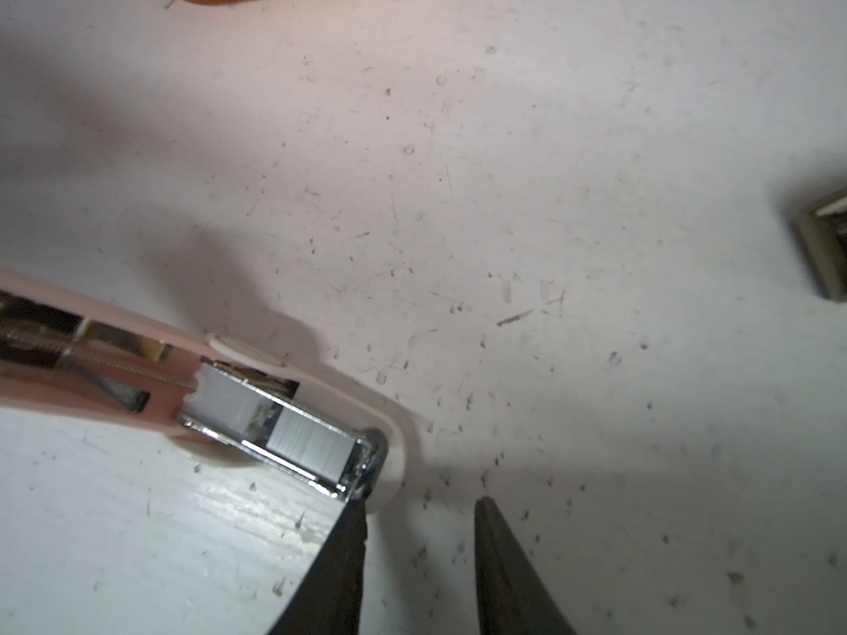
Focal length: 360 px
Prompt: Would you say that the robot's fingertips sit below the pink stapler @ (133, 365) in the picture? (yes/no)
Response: yes

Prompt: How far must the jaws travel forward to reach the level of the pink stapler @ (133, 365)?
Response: 9mm

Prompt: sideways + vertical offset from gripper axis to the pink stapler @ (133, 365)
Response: 67mm to the left and 39mm up

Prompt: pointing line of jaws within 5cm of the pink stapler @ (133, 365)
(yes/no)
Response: no

